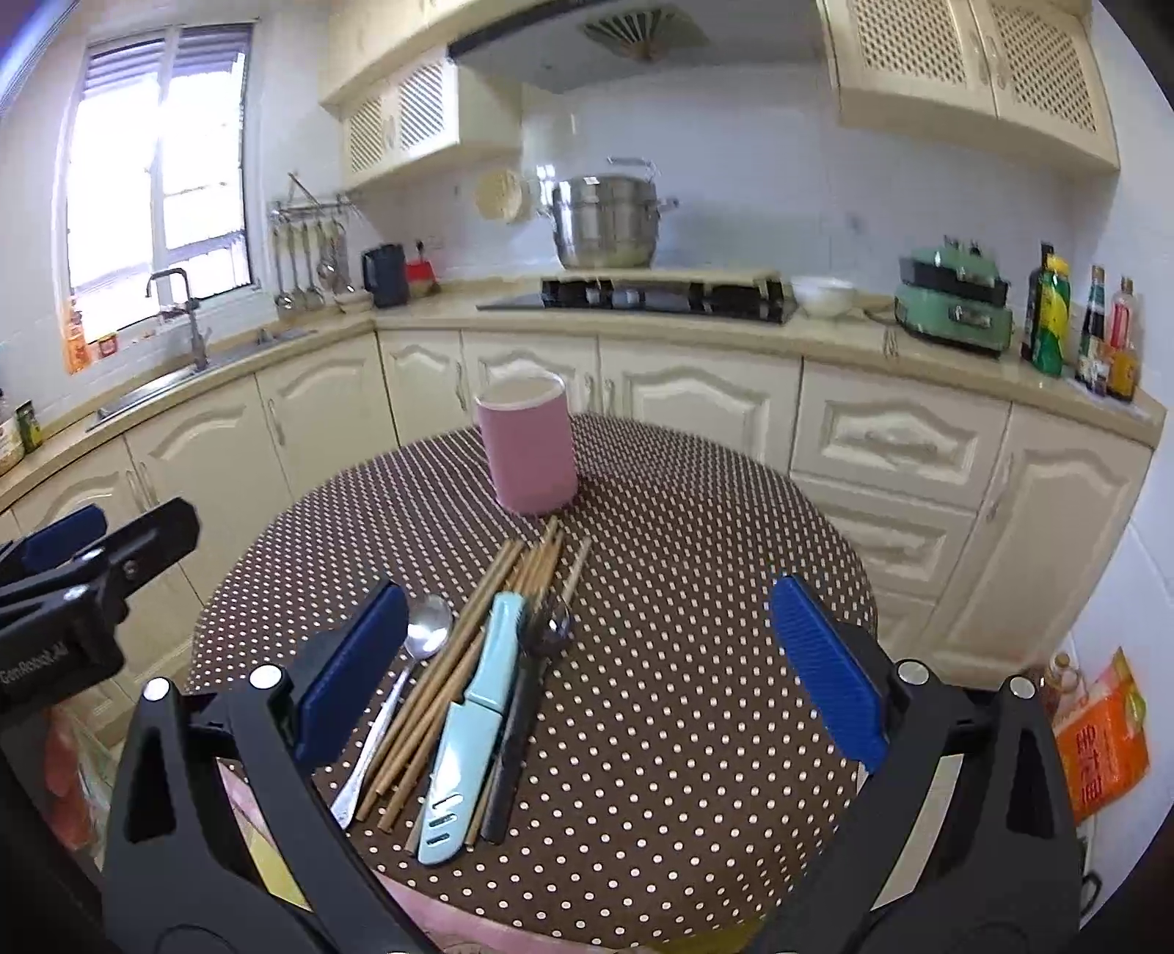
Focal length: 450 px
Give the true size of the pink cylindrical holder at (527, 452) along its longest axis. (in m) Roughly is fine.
0.13 m
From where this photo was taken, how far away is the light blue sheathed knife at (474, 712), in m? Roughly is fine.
0.21 m
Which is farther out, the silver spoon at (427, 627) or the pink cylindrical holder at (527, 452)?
The pink cylindrical holder
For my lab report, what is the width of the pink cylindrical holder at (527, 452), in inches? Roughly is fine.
3 in
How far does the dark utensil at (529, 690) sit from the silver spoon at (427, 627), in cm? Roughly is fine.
9 cm
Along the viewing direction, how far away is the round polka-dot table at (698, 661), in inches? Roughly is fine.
10 in
